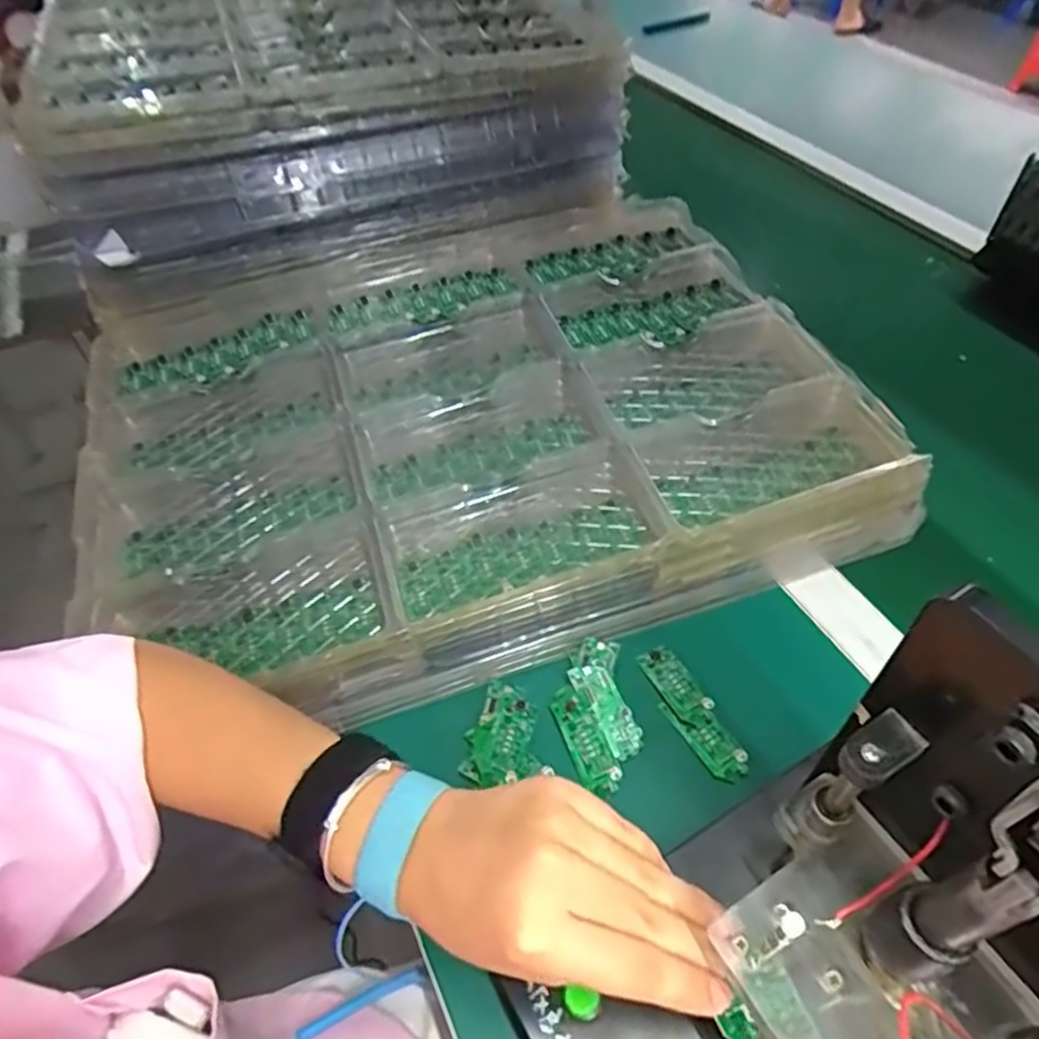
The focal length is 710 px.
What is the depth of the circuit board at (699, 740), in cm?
42.0
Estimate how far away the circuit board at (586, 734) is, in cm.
41.7
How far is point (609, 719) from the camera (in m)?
0.421
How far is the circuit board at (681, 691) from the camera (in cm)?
43.9
